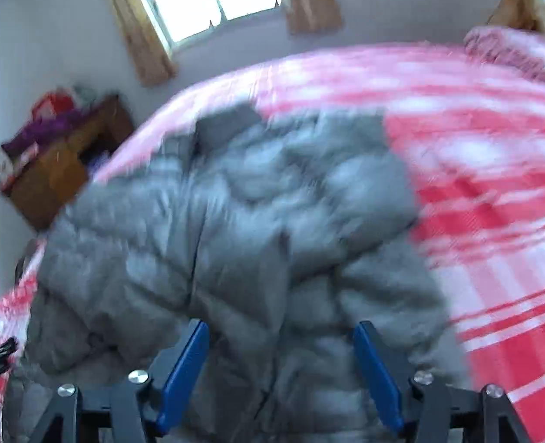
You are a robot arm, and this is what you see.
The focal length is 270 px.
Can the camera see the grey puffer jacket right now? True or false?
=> True
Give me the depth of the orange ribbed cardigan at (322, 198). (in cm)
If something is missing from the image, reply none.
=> none
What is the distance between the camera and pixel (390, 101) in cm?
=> 39.9 centimetres
